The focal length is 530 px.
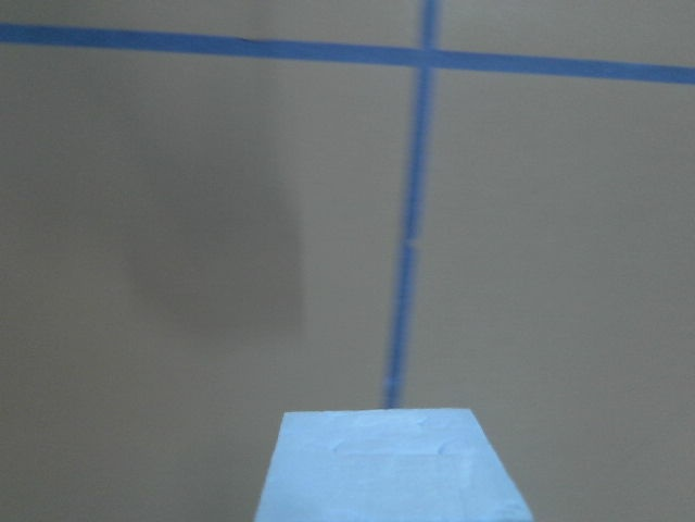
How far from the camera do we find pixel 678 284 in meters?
0.32

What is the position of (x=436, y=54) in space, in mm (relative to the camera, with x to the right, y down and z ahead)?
(23, -113, 291)

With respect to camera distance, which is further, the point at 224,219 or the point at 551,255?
the point at 551,255

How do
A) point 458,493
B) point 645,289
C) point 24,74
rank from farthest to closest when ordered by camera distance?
point 645,289 > point 24,74 > point 458,493

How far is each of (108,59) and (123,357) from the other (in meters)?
0.16

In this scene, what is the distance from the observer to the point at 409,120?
0.29 meters

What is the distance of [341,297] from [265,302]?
4.2 cm

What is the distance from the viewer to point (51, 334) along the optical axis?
0.28m

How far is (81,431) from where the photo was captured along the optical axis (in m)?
0.29

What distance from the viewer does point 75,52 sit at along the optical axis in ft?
0.89

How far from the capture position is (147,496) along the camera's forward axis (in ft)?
0.98

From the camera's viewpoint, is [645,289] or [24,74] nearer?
[24,74]

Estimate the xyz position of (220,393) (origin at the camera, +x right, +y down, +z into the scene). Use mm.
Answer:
(-97, 74, 298)

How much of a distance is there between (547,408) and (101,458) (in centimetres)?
25.8

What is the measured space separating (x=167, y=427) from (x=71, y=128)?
6.65 inches

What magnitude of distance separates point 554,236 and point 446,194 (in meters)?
0.07

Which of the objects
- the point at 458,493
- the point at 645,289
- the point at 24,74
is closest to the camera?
the point at 458,493

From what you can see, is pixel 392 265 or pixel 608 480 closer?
pixel 392 265

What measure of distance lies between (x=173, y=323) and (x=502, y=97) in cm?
22.1

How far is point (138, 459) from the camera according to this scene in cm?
29.7

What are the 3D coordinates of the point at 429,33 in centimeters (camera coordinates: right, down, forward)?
(1.9, -12.4, 29.0)

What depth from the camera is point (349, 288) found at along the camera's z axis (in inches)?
11.79

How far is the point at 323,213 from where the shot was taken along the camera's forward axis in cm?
29.3
